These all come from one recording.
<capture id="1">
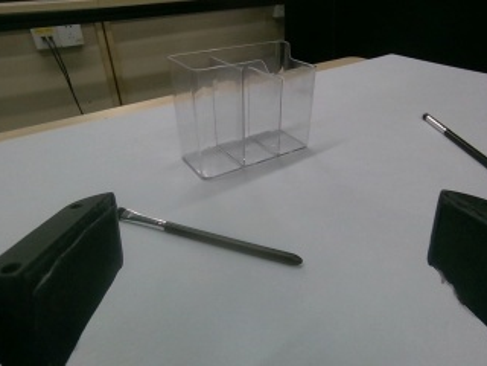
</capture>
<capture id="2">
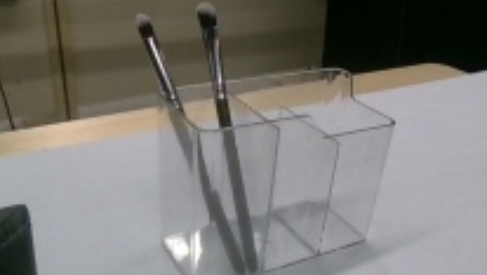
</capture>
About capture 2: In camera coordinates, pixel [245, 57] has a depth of 187.1 cm.
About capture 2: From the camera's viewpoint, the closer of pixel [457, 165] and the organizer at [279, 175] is the organizer at [279, 175].
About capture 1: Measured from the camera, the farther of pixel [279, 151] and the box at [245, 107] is pixel [279, 151].
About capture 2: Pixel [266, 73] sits 195.6 cm from the camera.
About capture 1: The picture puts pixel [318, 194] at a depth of 28.4 cm.
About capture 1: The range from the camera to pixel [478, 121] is 40.6 cm.
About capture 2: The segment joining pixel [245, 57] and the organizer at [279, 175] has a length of 163.1 cm.
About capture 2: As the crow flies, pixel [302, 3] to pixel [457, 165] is 155.3 cm.
